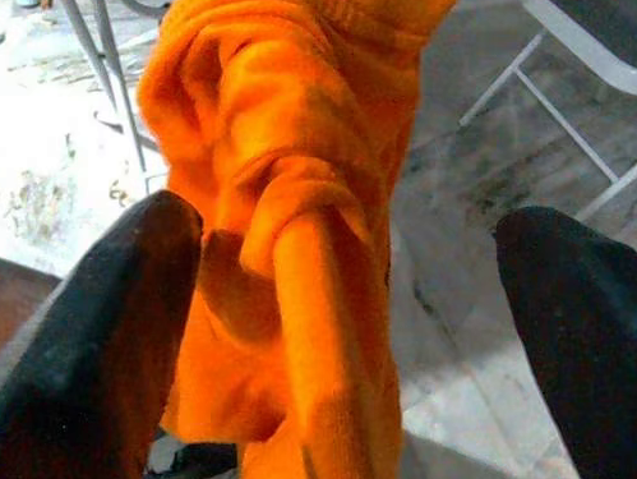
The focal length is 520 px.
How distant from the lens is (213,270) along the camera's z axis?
100mm

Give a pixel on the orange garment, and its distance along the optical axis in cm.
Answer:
[299, 193], 8.5 cm

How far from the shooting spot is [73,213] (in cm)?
108.6

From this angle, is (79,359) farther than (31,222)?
No

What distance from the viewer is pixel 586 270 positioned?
0.072 m

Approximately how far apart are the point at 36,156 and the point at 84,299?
1.307 m

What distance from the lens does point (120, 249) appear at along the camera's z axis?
0.071m

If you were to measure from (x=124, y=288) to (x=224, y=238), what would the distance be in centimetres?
3.4

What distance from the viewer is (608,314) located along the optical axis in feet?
0.220

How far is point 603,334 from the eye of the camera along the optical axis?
0.222 ft

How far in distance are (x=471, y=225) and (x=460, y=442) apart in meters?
0.431

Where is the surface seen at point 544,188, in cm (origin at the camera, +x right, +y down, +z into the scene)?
(49.7, -11.3, 113.1)

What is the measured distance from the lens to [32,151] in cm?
119.9

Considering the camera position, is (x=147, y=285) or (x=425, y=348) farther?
(x=425, y=348)

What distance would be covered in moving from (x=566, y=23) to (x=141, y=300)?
0.992 metres

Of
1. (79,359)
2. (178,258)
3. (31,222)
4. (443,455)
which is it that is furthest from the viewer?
(31,222)

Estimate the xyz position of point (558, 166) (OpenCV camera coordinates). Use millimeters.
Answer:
(548, -167, 1171)

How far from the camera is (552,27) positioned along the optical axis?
891mm
